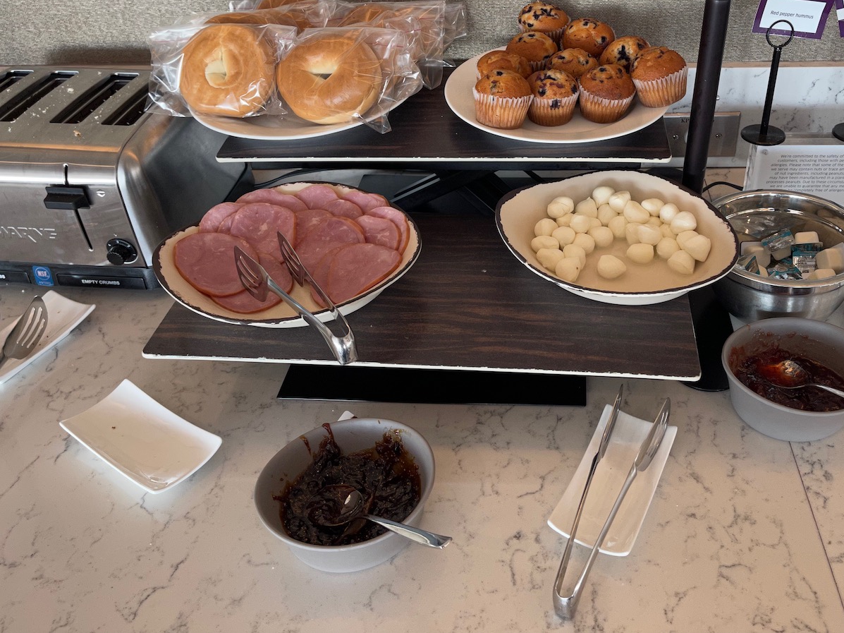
Of the pair the white round plate of muffins near 535,131 and the silver serving tongs on counter near 637,468, the one farther out is the white round plate of muffins.
In real life, the white round plate of muffins near 535,131 is about 23.9 cm long.
A string stretched from the black metal base plate near 431,385 to the ham platter near 319,238 would measure 19.4 cm.
Along the camera's viewing axis, the white ceramic dish near 283,307 is 84.6 cm out.
A grasp on the silver serving tongs on counter near 637,468 requires a jaw opening of about 3.5 cm.
